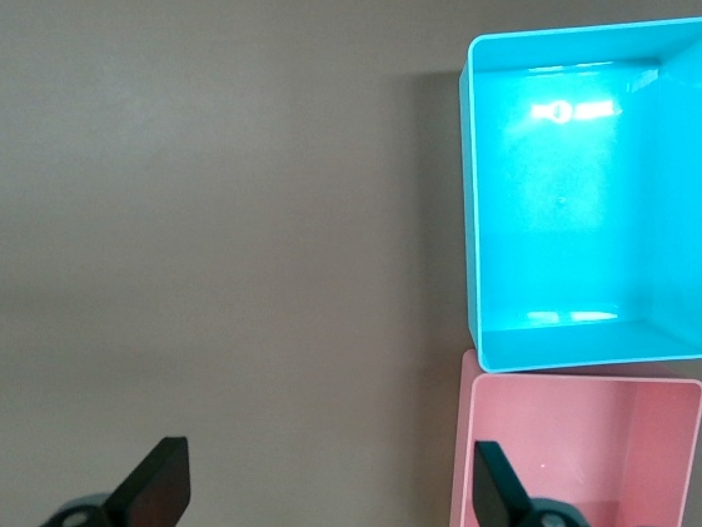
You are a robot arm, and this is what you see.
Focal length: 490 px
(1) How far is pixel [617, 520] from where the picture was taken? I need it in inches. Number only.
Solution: 23.1
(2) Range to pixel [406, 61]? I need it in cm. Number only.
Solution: 50.8
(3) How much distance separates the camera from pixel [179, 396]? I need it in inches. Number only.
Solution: 22.7
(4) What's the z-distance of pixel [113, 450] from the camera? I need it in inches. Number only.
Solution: 23.2
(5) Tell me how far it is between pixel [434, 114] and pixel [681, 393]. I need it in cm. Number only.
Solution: 40.2
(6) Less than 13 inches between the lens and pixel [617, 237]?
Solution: No
